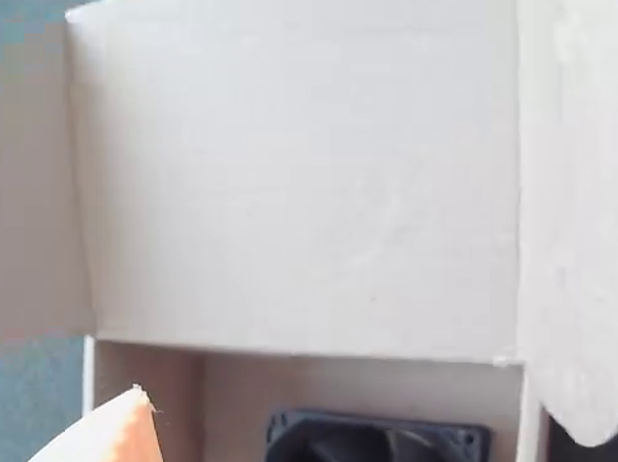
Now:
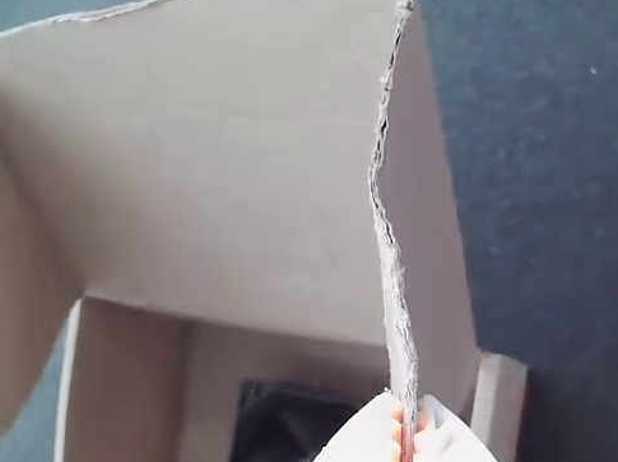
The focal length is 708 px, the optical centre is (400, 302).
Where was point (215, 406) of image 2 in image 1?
[238, 441]
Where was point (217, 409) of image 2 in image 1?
[239, 443]
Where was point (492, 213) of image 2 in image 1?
hidden
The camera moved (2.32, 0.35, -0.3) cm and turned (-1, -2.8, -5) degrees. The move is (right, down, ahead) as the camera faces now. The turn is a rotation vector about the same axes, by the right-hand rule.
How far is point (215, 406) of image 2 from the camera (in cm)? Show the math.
Same point in image 1: (238, 441)
Lens distortion: too large to triangulate
Depth by eye ~ 33.1 cm
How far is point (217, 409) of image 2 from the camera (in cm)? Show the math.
Same point in image 1: (239, 443)
Lens distortion: too large to triangulate
Depth by eye ~ 33.1 cm
